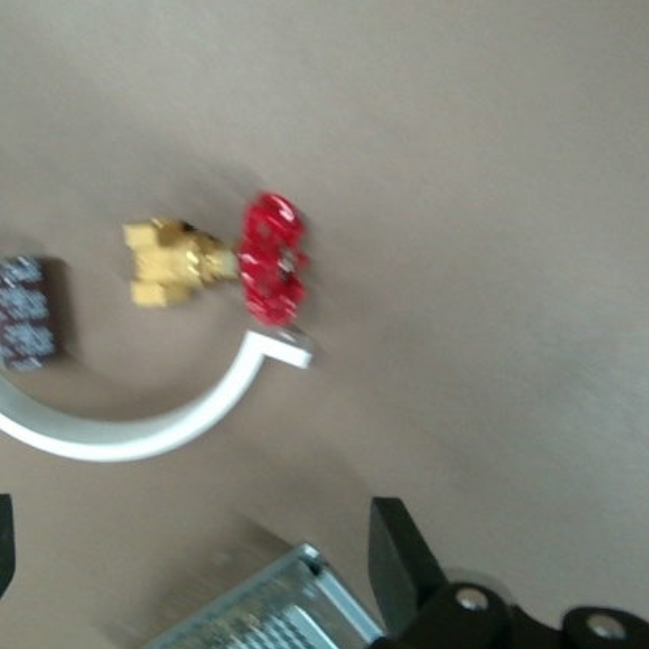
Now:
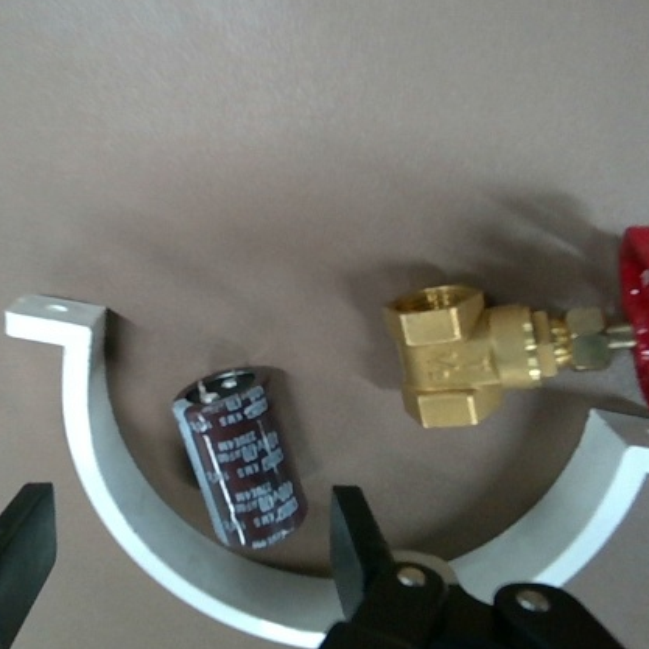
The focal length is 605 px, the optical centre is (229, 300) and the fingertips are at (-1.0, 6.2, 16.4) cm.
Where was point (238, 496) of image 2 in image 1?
[7, 328]
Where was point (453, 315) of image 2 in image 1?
[151, 228]
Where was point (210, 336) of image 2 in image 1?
[23, 231]
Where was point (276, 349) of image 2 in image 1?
[63, 246]
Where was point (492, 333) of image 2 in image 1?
[175, 245]
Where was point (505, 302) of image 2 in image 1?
[195, 230]
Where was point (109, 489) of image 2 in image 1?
out of view
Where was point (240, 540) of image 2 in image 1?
[8, 362]
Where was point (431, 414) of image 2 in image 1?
[139, 296]
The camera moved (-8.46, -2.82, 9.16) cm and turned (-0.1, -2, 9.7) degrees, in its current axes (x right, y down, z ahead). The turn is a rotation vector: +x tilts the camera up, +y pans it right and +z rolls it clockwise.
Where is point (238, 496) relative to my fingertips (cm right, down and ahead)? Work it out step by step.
In image 1: (7, 328)
Lens distortion: small
Without the rotation = (7, 328) rotated by (0.1, 2, -9.7) degrees = (38, 361)
Disparity in x = 38 − 238 = -200 px
Pixels from centre = 38 − 229 = -191 px
Depth = (focal length × move right − pixels from centre × move ahead) / disparity = (605 × (-8.46) − (-191) × 9.16) / (-200) = (-5118.3 − (-1749.56)) / (-200) = -3368.74 / (-200) = 16.8 cm
Right of the camera = (x − centre x) × depth / focal length = (238 − 229) × 16.8 / 605 = 0.2 cm
Down from the camera = (y − centre y) × depth / focal length = (496 − 300) × 16.8 / 605 = 5.4 cm
From the fingertips = (right, down, depth) − fingertips = (0.2, 5.4, 16.8) − (-1.0, 6.2, 16.4) = (1.2, -0.8, 0.4) cm
Between the fingers? maybe
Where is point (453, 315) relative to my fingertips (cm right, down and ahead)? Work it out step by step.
In image 1: (151, 228)
Lens distortion: small
Without the rotation = (151, 228) rotated by (0.1, 2, -9.7) degrees = (161, 240)
Disparity in x = 161 − 453 = -292 px
Pixels from centre = 161 − 229 = -68 px
Depth = (focal length × move right − pixels from centre × move ahead) / disparity = (605 × (-8.46) − (-68) × 9.16) / (-292) = (-5118.3 − (-622.88)) / (-292) = -4495.42 / (-292) = 15.4 cm
Right of the camera = (x − centre x) × depth / focal length = (453 − 229) × 15.4 / 605 = 5.7 cm
Down from the camera = (y − centre y) × depth / focal length = (315 − 300) × 15.4 / 605 = 0.4 cm
From the fingertips = (right, down, depth) − fingertips = (5.7, 0.4, 15.4) − (-1.0, 6.2, 16.4) = (6.7, -5.8, -1.0) cm
Between the fingers? no
